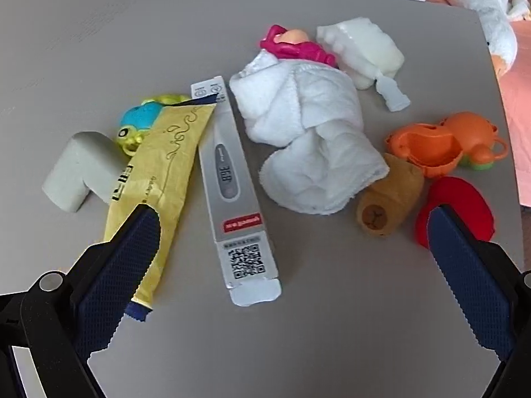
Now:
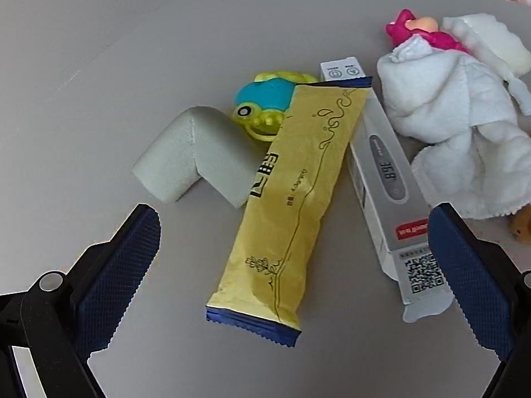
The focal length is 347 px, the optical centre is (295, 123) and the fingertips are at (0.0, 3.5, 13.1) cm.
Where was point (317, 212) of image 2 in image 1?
[170, 213]
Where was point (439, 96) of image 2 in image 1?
[272, 104]
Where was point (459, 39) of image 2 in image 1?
[327, 46]
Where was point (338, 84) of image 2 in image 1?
[197, 102]
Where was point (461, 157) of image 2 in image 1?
[303, 157]
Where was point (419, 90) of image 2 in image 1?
[259, 100]
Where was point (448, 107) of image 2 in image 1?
[278, 113]
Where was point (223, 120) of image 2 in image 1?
[104, 141]
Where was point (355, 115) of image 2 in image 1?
[200, 128]
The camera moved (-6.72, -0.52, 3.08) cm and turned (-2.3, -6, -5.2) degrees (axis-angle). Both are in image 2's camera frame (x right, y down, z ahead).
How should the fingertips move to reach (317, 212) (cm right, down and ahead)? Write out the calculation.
In image 1: (170, 213)
Lens distortion: too large to triangulate
Depth by eye ≈ 16.4 cm
Right of the camera ≈ 1.1 cm
Down from the camera ≈ 4.4 cm
Offset = (right, down, depth) − fingertips = (1.1, 4.4, 16.4) − (0.0, 3.5, 13.1) = (1.1, 0.9, 3.3) cm
Is that point where the fingertips would close? no
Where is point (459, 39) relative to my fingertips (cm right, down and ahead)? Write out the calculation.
In image 1: (327, 46)
Lens distortion: too large to triangulate
Depth by eye ≈ 25.2 cm
Right of the camera ≈ 13.2 cm
Down from the camera ≈ -6.8 cm
Offset = (right, down, depth) − fingertips = (13.2, -6.8, 25.2) − (0.0, 3.5, 13.1) = (13.2, -10.3, 12.1) cm
Is that point where the fingertips would close? no
